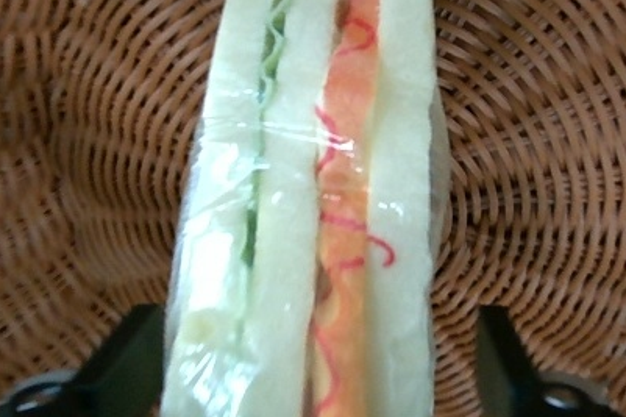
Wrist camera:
Give the end-effector-frame move to the reddish-brown wicker basket at [617, 57], all three parts. Reply in plain English.
Along the gripper's own axes, the reddish-brown wicker basket at [617, 57] is offset from the fingertips by 8.4 centimeters to the right, 7.0 centimeters up and 2.2 centimeters forward.

What's the spacing between the jaw tips and the sandwich at [317, 213]? Reply in plain English.
Measured from the fingertips, the sandwich at [317, 213] is 5.6 centimeters away.

